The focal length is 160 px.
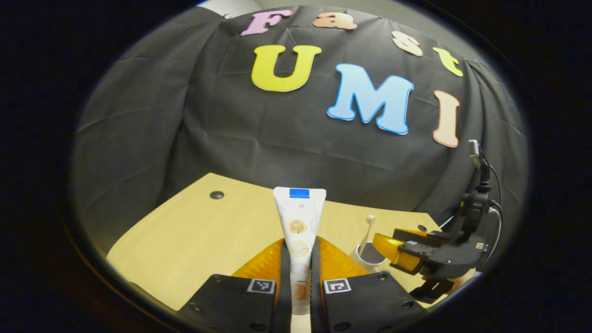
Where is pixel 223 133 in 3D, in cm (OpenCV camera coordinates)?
(-41.3, -21.7, 79.0)

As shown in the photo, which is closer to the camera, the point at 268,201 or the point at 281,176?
the point at 268,201

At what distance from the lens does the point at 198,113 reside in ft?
2.54

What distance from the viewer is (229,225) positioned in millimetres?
397

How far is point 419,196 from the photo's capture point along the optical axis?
0.73m

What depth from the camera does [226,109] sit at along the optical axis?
2.456ft

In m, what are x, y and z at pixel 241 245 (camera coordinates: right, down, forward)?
(-0.144, 0.232, 0.333)

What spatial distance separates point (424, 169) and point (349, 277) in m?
0.95

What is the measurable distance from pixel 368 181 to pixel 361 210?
21.0cm

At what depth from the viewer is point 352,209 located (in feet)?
2.07

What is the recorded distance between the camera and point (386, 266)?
296 mm

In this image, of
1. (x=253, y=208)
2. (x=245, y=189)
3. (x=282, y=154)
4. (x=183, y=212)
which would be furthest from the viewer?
(x=282, y=154)

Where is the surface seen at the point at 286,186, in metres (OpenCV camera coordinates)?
(-0.054, 0.126, 0.828)

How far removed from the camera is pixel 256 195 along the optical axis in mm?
620

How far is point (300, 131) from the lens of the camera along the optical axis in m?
0.74

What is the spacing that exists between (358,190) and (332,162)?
22.9cm

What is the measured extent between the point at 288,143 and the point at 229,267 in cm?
65.4

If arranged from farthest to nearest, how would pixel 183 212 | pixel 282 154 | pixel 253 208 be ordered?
pixel 282 154
pixel 253 208
pixel 183 212

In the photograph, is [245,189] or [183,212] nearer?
[183,212]

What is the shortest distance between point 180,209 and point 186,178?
2.216 ft

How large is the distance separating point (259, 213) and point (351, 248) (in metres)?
0.33

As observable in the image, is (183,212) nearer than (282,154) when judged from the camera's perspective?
Yes

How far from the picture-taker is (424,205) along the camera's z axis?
2.403 ft
